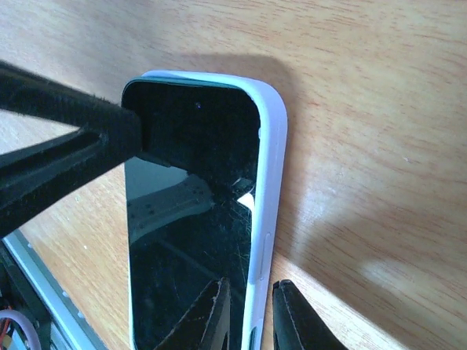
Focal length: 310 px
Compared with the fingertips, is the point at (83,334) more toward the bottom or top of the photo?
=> Bottom
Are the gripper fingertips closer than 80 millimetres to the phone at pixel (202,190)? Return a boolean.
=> True
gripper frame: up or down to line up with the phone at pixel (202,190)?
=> Up
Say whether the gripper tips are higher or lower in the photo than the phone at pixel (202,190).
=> Lower
